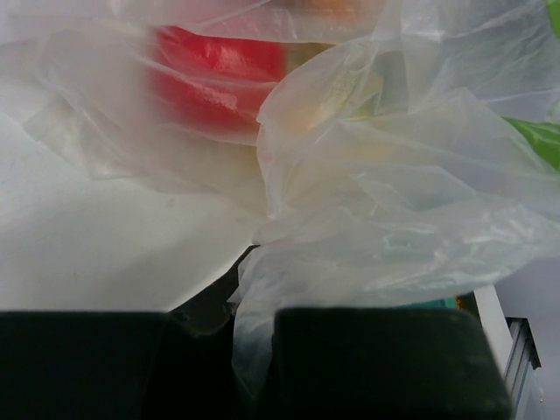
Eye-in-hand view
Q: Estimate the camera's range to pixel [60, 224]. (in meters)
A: I'd estimate 0.157 meters.
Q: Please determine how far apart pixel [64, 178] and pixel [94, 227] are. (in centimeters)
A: ~2.7 centimeters
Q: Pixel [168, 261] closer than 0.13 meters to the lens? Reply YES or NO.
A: NO.
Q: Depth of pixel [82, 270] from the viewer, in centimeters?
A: Estimated at 15.9 centimeters.
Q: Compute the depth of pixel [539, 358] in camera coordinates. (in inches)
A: About 24.0 inches from the camera.
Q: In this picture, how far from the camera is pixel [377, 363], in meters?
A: Maybe 0.033 meters.
